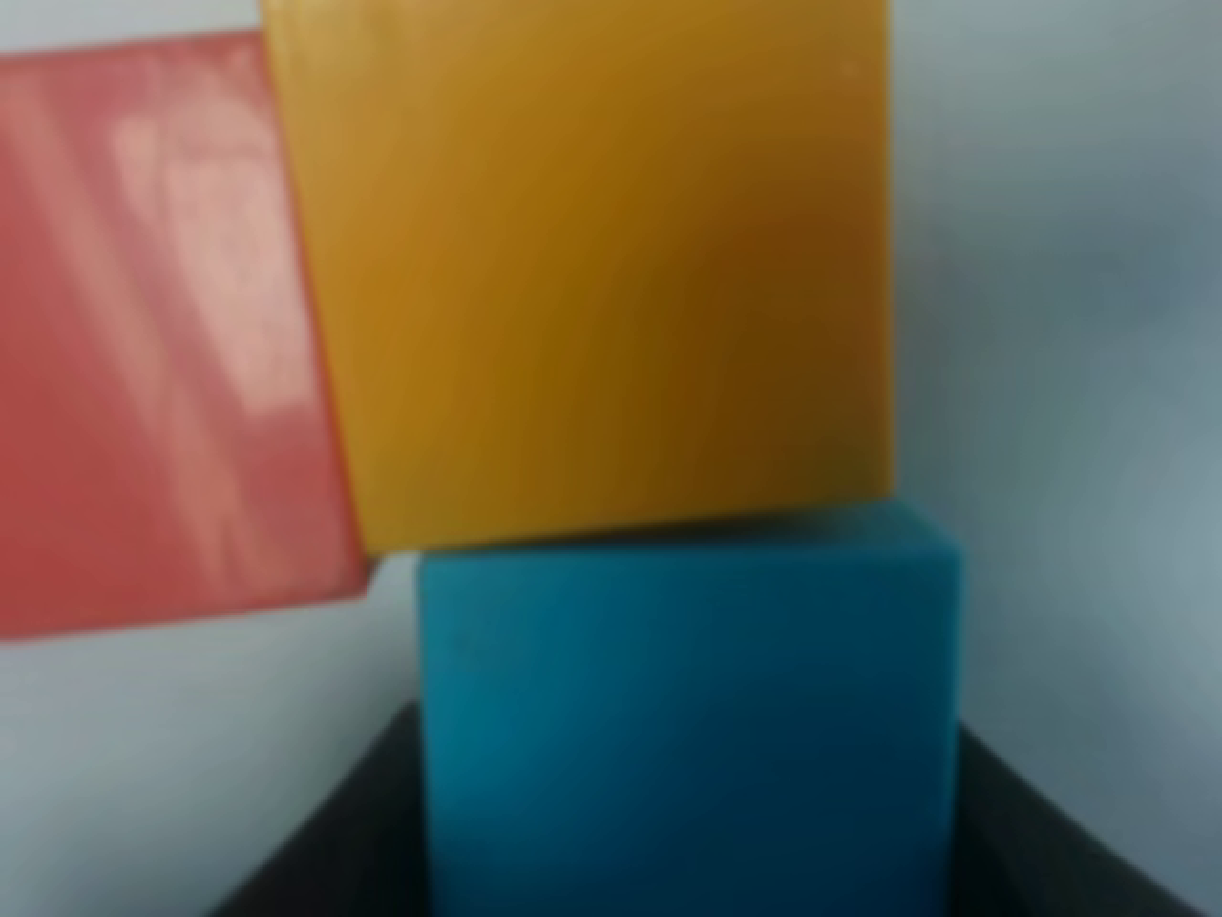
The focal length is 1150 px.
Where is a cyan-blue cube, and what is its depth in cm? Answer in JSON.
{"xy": [690, 728], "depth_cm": 9.1}
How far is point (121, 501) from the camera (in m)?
0.09
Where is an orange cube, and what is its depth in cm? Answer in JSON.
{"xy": [590, 268], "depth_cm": 8.3}
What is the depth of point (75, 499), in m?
0.09
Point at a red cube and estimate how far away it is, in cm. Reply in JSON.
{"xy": [155, 327], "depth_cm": 8.4}
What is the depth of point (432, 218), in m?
0.08
